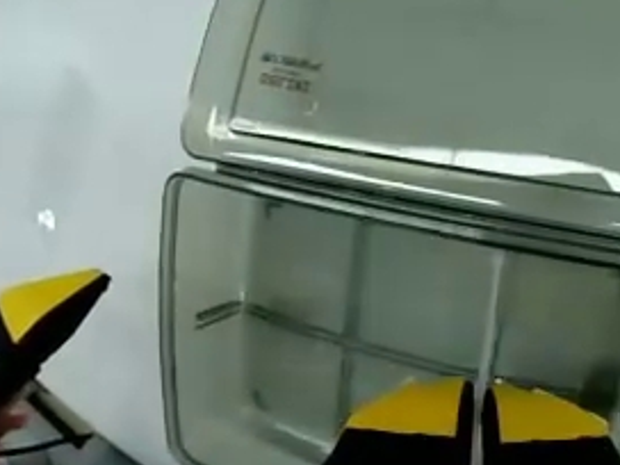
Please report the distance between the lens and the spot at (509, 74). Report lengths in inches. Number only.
4.6

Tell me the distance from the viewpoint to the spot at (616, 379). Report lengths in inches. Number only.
5.2

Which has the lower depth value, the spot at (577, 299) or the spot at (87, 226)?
spot at (577, 299)

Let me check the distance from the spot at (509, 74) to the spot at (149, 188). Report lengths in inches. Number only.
6.9

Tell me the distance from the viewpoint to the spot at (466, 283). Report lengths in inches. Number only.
6.1

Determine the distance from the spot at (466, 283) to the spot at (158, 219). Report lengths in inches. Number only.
5.8

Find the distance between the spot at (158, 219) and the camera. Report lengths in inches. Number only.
9.0

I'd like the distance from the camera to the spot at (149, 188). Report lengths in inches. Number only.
9.0

